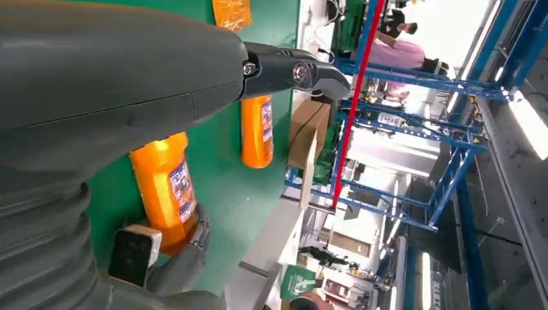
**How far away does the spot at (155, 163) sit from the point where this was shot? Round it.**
36 centimetres

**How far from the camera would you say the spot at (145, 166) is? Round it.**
37 centimetres

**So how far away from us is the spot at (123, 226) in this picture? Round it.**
41 centimetres

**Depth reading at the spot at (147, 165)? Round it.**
36 centimetres

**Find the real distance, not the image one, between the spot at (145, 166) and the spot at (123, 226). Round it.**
11 centimetres

